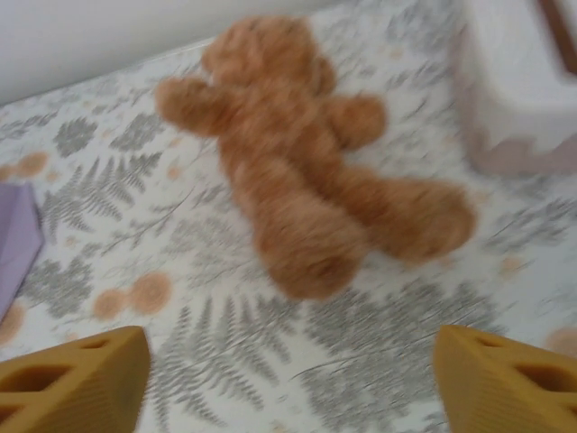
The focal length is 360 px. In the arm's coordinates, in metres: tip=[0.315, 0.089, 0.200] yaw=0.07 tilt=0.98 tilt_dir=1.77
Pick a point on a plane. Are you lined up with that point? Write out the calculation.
Plane: at (13, 244)
Spot straight below the gripper: (343, 386)
Error right in the image ≈ -0.335 m
Error up in the image ≈ 0.142 m
Image right, in the arm's axes = (cos(yaw), sin(yaw)) = (cos(0.07), sin(0.07)) = (0.998, 0.070)
Image up, in the arm's axes = (-sin(yaw), cos(yaw)) = (-0.070, 0.998)
Move = error right × image right + error up × image up = -0.335 × (0.998, 0.070) + 0.142 × (-0.070, 0.998) = (-0.344, 0.118) m
New position = tip + move = (0.315, 0.089) + (-0.344, 0.118) = (-0.029, 0.207) m
Distance to move = √((-0.344)² + 0.118²) = 0.364 m
Lined up (within 0.02 m)? 0.364 ≥ 0.02, so no
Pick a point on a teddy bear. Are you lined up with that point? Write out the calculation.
Teddy bear: at (297, 180)
Spot straight below the gripper: (343, 386)
Error right in the image ≈ -0.015 m
Error up in the image ≈ 0.120 m
Image right, in the arm's axes = (cos(yaw), sin(yaw)) = (cos(0.07), sin(0.07)) = (0.998, 0.070)
Image up, in the arm's axes = (-sin(yaw), cos(yaw)) = (-0.070, 0.998)
Move = error right × image right + error up × image up = -0.015 × (0.998, 0.070) + 0.120 × (-0.070, 0.998) = (-0.023, 0.119) m
New position = tip + move = (0.315, 0.089) + (-0.023, 0.119) = (0.292, 0.208) m
Distance to move = √((-0.023)² + 0.119²) = 0.121 m
Lined up (within 0.02 m)? 0.121 ≥ 0.02, so no
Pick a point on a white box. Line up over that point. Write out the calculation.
White box: at (523, 90)
Spot straight below the gripper: (343, 386)
Error right in the image ≈ 0.147 m
Error up in the image ≈ 0.181 m
Image right, in the arm's axes = (cos(yaw), sin(yaw)) = (cos(0.07), sin(0.07)) = (0.998, 0.070)
Image up, in the arm's axes = (-sin(yaw), cos(yaw)) = (-0.070, 0.998)
Move = error right × image right + error up × image up = 0.147 × (0.998, 0.070) + 0.181 × (-0.070, 0.998) = (0.134, 0.191) m
New position = tip + move = (0.315, 0.089) + (0.134, 0.191) = (0.449, 0.280) m
Distance to move = √(0.134² + 0.191²) = 0.233 m
Already lined up (within 0.02 m)? 0.233 ≥ 0.02, so no
